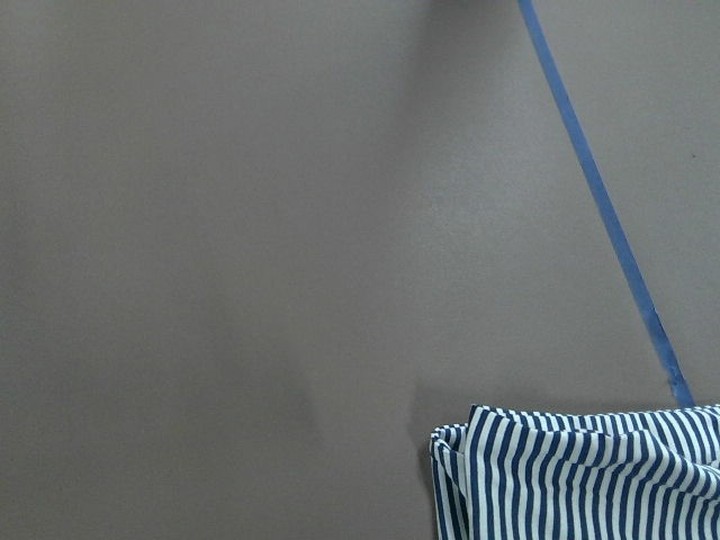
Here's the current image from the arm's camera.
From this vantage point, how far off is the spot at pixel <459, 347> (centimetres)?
27.8
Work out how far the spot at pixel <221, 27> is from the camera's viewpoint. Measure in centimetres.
33.6
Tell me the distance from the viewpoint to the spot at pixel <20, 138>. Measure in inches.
11.7
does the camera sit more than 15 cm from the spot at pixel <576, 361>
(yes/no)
yes
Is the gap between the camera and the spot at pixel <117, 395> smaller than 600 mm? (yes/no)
yes
